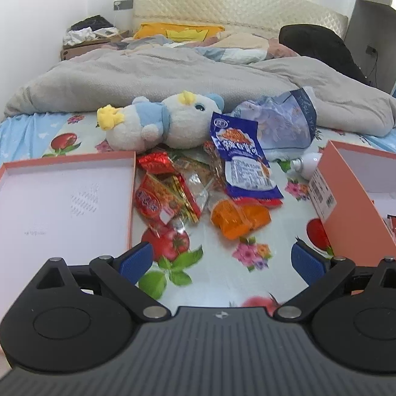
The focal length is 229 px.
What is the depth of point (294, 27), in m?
1.03
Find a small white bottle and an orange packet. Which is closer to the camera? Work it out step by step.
Small white bottle: at (307, 164), depth: about 42.2 cm
Orange packet: at (238, 218), depth: about 33.2 cm
Comparison: 33.2 < 42.2
Closer to the camera: orange packet
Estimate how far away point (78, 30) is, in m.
1.11
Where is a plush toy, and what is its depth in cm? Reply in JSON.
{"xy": [168, 122], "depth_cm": 40.1}
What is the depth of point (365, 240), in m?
0.26
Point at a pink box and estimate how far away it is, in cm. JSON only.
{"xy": [354, 213], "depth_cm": 28.6}
